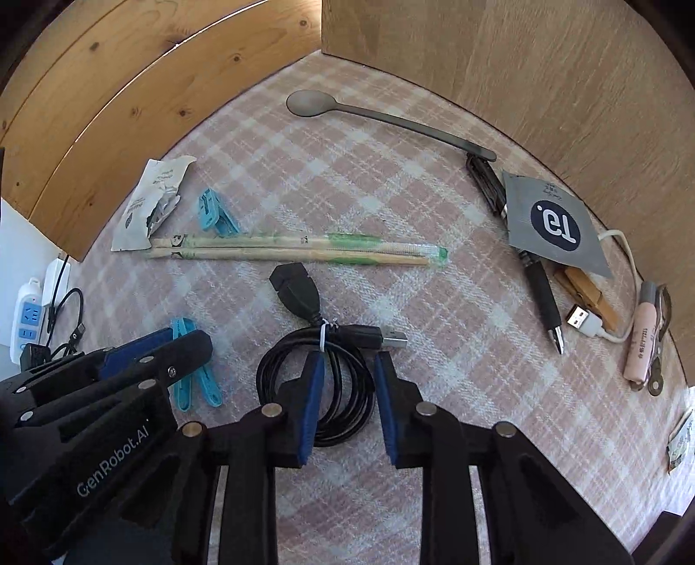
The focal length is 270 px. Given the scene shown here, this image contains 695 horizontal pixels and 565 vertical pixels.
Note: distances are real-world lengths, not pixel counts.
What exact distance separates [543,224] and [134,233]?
0.307 m

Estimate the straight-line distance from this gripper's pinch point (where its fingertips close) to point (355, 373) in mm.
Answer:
7

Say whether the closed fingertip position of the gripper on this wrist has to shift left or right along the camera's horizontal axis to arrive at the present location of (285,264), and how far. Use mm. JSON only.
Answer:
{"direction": "left", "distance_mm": 39}

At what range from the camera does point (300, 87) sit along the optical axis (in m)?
0.211

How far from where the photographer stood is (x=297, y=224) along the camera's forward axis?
164 mm

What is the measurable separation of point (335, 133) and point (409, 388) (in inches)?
7.31

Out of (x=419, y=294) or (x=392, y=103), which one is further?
(x=392, y=103)

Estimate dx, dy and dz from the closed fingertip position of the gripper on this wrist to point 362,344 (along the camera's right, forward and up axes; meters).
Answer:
(0.006, 0.001, 0.010)

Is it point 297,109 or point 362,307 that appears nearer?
point 362,307

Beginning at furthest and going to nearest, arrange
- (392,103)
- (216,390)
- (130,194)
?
(130,194), (392,103), (216,390)

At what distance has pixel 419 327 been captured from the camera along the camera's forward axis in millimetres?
139

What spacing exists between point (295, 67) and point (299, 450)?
351 millimetres

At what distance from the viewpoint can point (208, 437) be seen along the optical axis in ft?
0.212

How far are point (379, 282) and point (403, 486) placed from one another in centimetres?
11.7

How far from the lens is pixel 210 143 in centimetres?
20.3

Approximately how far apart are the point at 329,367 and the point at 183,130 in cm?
29.2

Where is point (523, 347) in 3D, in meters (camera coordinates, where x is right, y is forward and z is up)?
(0.101, 0.127, -0.033)

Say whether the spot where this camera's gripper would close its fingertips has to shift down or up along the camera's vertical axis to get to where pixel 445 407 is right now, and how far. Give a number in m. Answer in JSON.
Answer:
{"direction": "down", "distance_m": 0.025}

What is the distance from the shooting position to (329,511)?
0.377 ft

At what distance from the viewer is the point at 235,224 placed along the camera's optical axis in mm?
169

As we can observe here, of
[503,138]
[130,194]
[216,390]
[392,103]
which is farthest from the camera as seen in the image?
[130,194]

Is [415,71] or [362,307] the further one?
[415,71]

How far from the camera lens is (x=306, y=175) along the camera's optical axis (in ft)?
0.571

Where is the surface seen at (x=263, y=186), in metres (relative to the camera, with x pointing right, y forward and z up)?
(-0.061, 0.176, 0.075)

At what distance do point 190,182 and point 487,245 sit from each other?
23.9cm

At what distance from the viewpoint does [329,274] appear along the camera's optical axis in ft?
0.501

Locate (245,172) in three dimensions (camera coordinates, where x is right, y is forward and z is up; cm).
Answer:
(-8.1, 18.3, 9.2)
